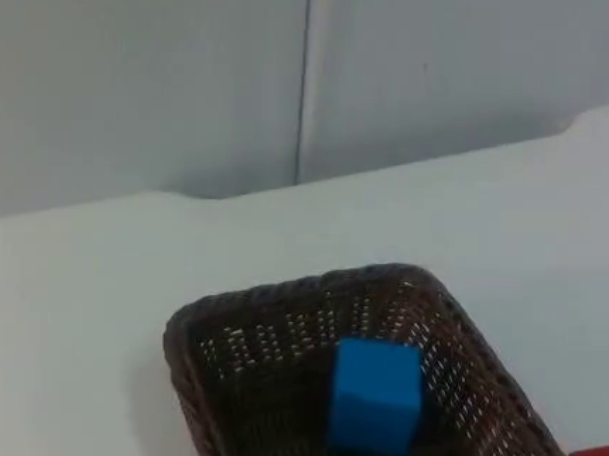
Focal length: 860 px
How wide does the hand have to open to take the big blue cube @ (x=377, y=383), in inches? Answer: 2.0 inches
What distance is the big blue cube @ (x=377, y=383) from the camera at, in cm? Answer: 51.4 centimeters
